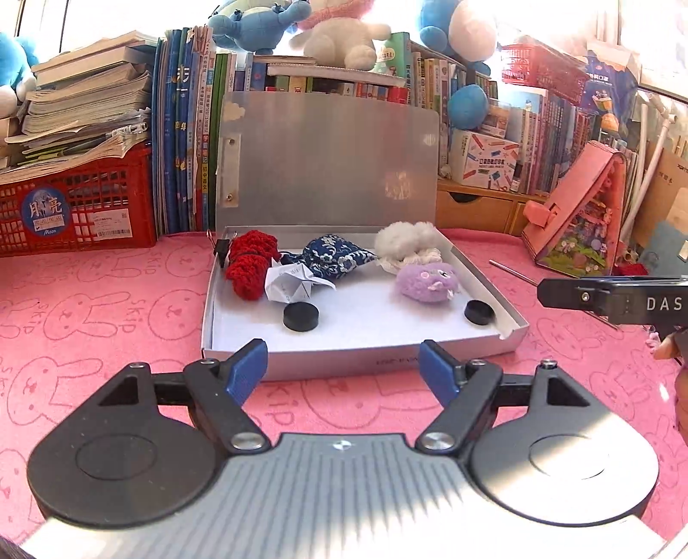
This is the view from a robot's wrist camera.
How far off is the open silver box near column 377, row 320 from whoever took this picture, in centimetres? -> 31.3 cm
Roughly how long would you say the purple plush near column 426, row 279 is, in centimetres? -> 7.0 cm
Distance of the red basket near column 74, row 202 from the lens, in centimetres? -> 32.2 cm
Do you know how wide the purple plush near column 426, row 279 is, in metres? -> 0.043 m
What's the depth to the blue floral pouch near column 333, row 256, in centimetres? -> 35.6 cm
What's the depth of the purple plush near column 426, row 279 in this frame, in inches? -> 12.9 in
